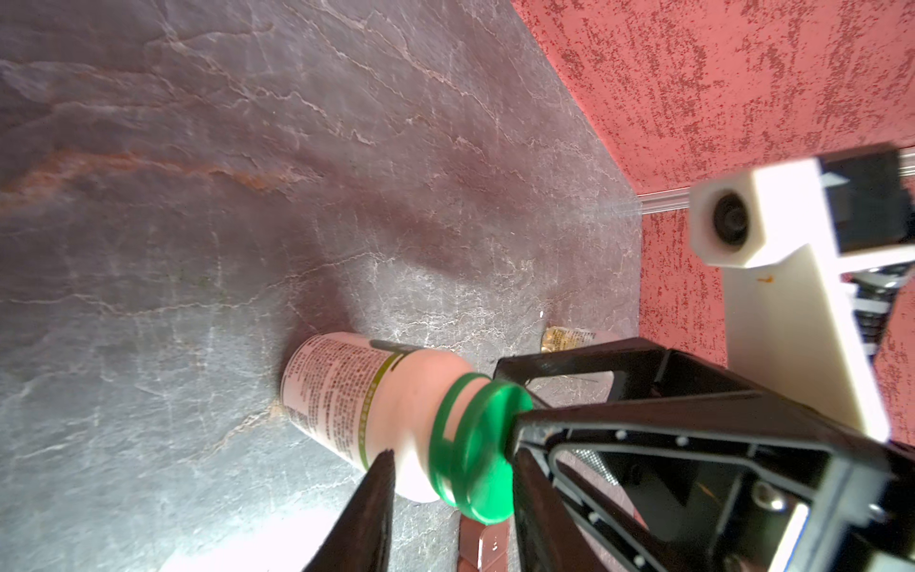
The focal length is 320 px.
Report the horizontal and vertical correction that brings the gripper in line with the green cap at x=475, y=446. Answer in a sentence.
The in-plane displacement between the gripper axis and the green cap at x=475, y=446 amounts to 0.7 centimeters right and 0.6 centimeters up.

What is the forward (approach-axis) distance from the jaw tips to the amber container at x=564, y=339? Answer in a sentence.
Looking down the gripper's axis, the fingertips are behind the amber container at x=564, y=339 by 22.2 centimeters.

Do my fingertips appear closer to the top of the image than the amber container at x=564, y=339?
No.

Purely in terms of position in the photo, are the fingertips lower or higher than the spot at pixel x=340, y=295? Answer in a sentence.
In the photo, the fingertips appear lower than the spot at pixel x=340, y=295.

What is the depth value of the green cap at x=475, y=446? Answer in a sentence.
The green cap at x=475, y=446 is at a depth of 9.4 centimeters.

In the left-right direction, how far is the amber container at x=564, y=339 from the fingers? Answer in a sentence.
Lining my fingers up with the amber container at x=564, y=339 takes a sideways move of 12.2 centimeters right.

